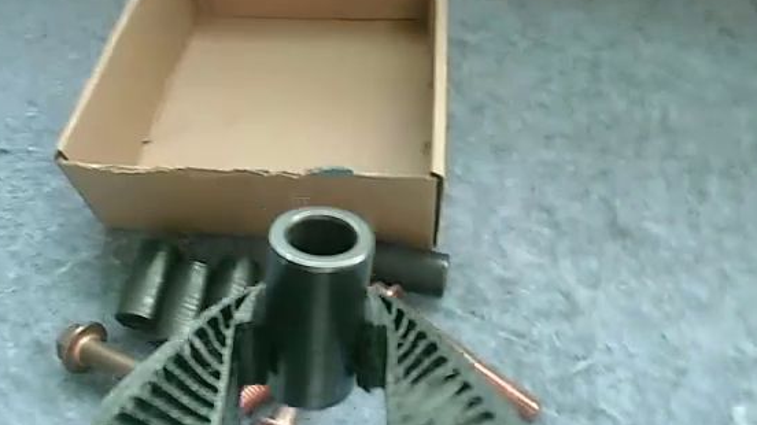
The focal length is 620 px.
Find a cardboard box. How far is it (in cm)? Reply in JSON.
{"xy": [269, 78], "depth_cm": 33.4}
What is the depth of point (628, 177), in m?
0.282
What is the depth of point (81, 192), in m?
0.258
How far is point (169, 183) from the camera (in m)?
0.241
